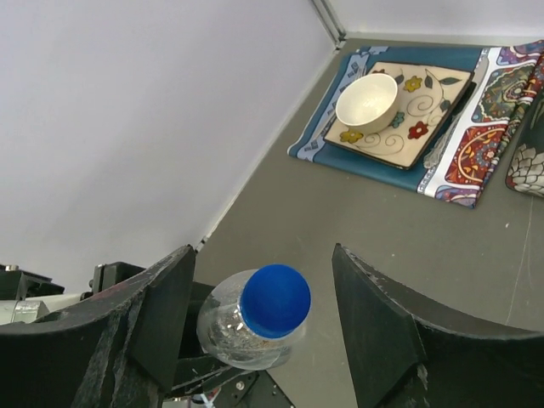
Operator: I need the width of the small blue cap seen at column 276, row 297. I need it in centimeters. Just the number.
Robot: 3.1
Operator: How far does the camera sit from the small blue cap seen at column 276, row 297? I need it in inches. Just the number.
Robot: 5.5
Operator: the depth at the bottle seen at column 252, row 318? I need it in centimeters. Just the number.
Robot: 13.7
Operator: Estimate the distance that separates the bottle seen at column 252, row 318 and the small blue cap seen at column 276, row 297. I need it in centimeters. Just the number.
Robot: 1.3
